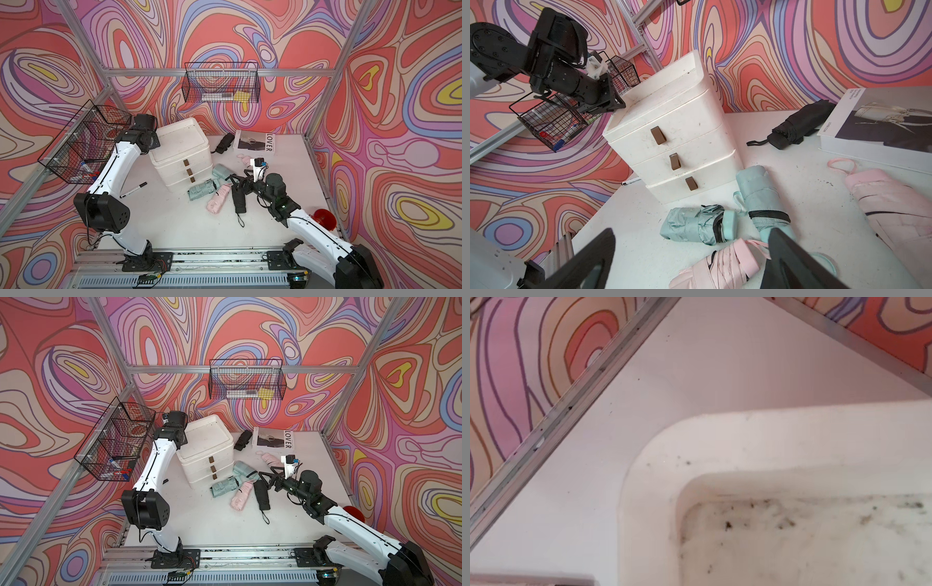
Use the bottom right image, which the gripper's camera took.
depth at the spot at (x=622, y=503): 86 millimeters.
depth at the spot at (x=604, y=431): 381 millimeters.
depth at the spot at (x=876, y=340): 443 millimeters.
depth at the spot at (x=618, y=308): 447 millimeters.
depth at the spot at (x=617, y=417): 388 millimeters.
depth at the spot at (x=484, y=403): 331 millimeters.
